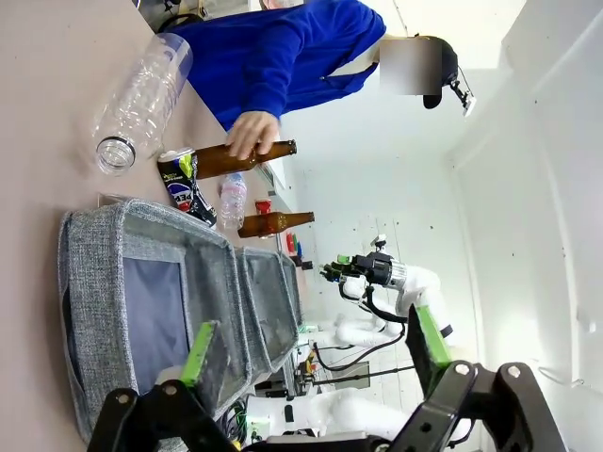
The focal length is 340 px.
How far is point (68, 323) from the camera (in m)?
0.224
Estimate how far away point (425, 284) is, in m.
0.947
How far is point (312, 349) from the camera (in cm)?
216.1
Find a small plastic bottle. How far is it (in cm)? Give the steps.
Position in the image: (233, 197)
Edges: (220, 201), (245, 201)
Span in pixels = 245 - 220 = 25 px
Physical span ~ 5.3 cm
Distance from the camera = focal length * physical span / span in pixels = 340 * 5.3 / 25 = 72.1 cm
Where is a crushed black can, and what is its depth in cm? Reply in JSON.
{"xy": [176, 165], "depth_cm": 45.4}
